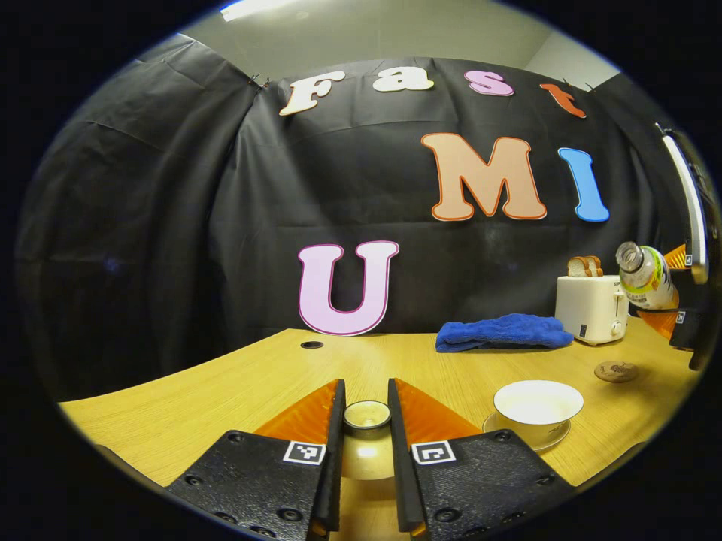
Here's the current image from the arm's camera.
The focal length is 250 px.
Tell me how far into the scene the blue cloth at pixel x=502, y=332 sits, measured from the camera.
About 43.4 centimeters from the camera.
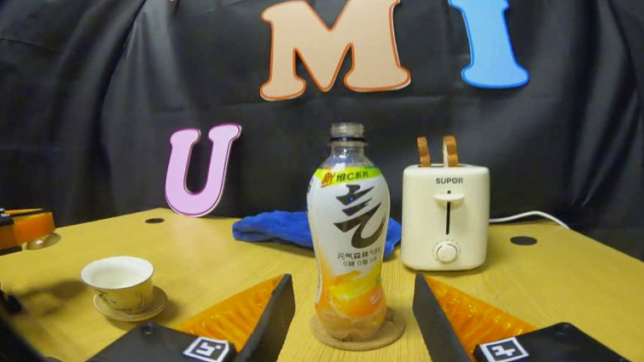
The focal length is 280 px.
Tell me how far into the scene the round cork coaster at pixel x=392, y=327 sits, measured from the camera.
About 24.3 centimeters from the camera.
